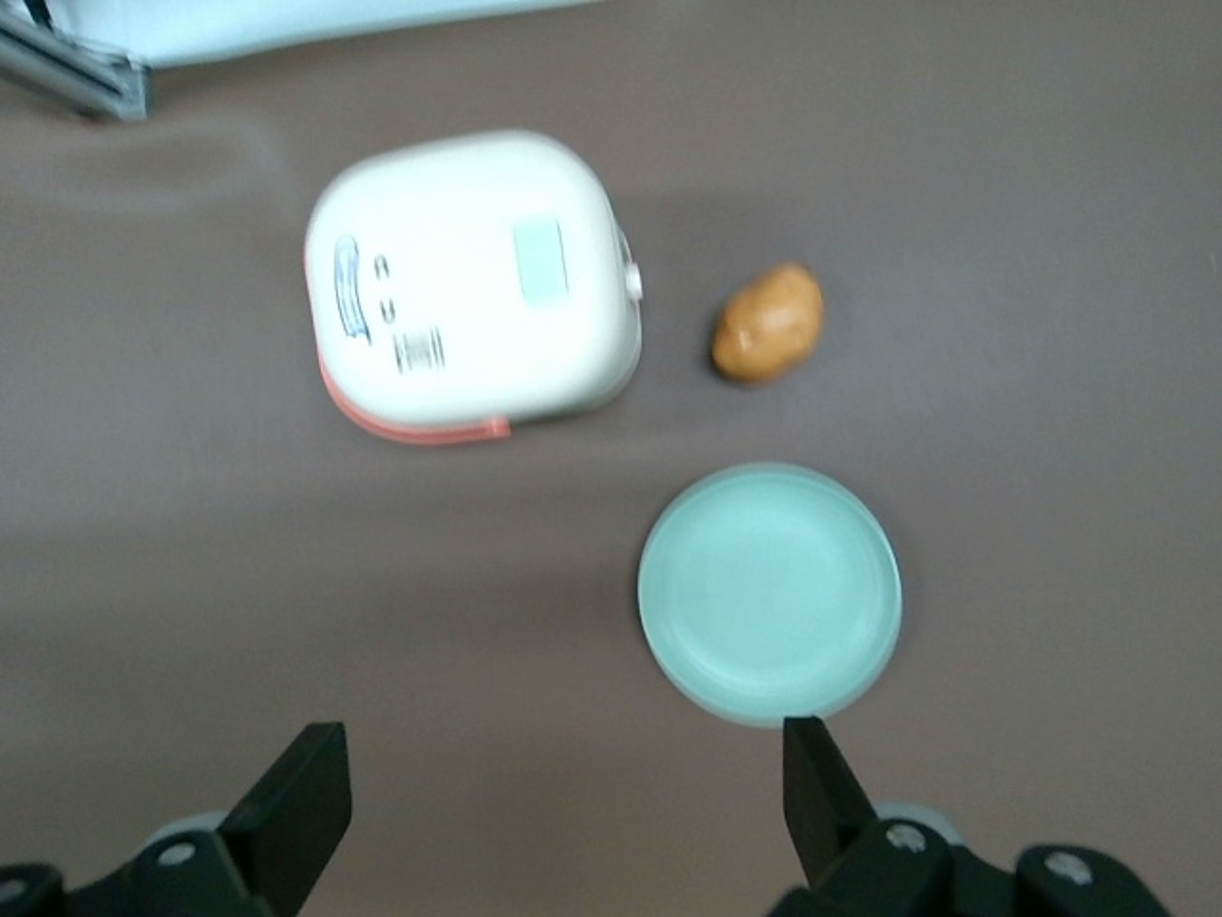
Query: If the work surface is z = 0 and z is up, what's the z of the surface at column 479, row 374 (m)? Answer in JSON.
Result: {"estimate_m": 0.174}
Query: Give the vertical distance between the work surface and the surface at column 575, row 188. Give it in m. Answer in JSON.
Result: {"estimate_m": 0.178}
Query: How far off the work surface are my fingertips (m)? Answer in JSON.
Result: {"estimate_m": 0.438}
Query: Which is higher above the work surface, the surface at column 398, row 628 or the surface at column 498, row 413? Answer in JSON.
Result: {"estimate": "surface at column 498, row 413"}
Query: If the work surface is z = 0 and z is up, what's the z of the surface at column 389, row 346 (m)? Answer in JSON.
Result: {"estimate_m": 0.181}
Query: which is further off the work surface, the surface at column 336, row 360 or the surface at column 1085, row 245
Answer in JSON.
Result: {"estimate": "surface at column 336, row 360"}
